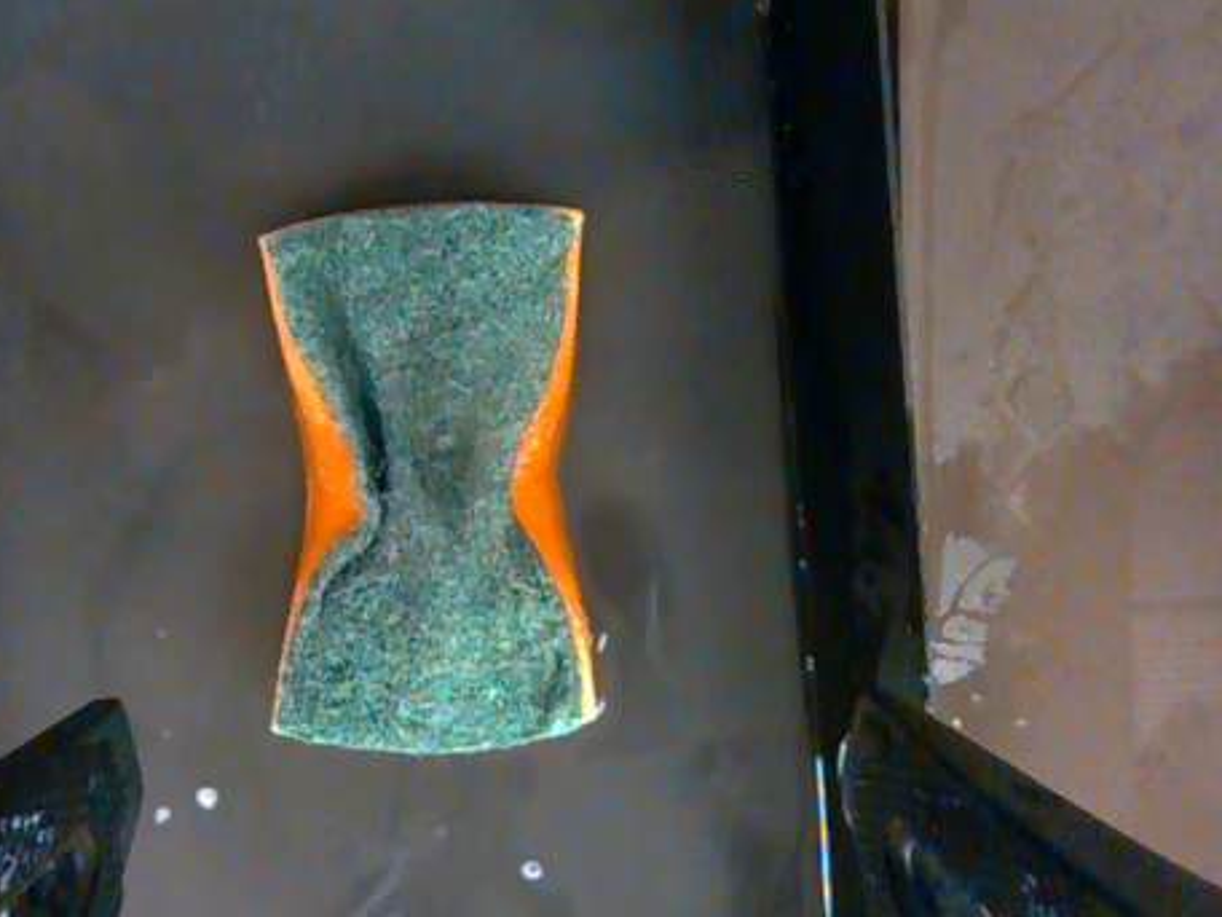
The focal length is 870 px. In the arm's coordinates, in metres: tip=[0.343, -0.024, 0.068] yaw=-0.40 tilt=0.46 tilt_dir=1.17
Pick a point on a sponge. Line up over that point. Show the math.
Sponge: pixel (438, 475)
Spot straight below the gripper: (493, 644)
Error right in the picture ≈ -0.009 m
Error up in the picture ≈ 0.027 m
Picture right, in the arm's axes = (cos(yaw), sin(yaw)) = (cos(-0.40), sin(-0.40)) = (0.921, -0.389)
Picture up, in the arm's axes = (-sin(yaw), cos(yaw)) = (0.389, 0.921)
Move = error right × picture right + error up × picture up = -0.009 × (0.921, -0.389) + 0.027 × (0.389, 0.921) = (0.002, 0.028) m
Target = tip + move = (0.343, -0.024) + (0.002, 0.028) = (0.345, 0.004) m
Length of the move = √(0.002² + 0.028²) = 0.028 m
Lined up to begin with (within 0.02 m)? 0.028 ≥ 0.02, so no
